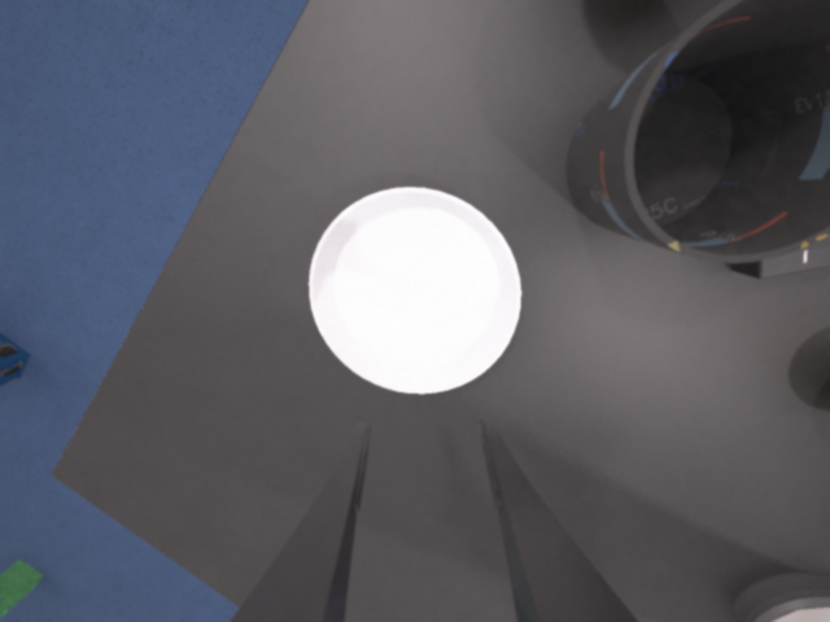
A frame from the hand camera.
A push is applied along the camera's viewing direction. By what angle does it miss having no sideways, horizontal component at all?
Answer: 21°.
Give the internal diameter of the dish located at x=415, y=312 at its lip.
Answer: 13.0 centimeters.
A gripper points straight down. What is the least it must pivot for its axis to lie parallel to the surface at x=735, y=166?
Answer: 2°.
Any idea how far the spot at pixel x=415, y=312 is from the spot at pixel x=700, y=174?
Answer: 17.7 centimeters.
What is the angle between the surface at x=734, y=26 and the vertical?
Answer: 0°.
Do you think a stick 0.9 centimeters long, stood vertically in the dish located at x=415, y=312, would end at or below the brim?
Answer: Yes.
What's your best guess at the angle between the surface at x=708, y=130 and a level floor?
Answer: 0°.
